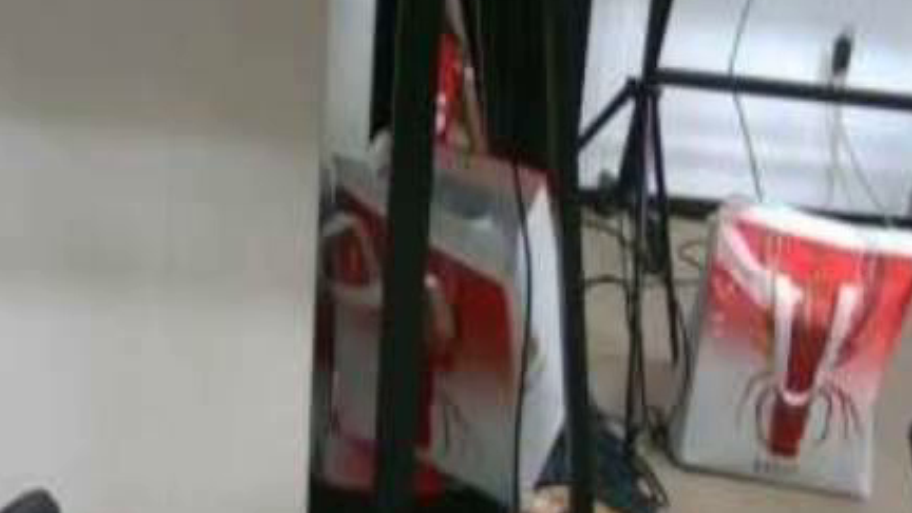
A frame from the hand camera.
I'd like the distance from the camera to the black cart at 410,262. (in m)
Along the camera's viewing axis, the black cart at 410,262 is 0.958 meters out.
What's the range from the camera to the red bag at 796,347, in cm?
The distance between the lens and the red bag at 796,347 is 145.5 centimeters.
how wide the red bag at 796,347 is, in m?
Side to side, the width of the red bag at 796,347 is about 0.271 meters.
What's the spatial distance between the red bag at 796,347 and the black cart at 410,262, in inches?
The actual distance between the red bag at 796,347 and the black cart at 410,262 is close to 29.3 inches.
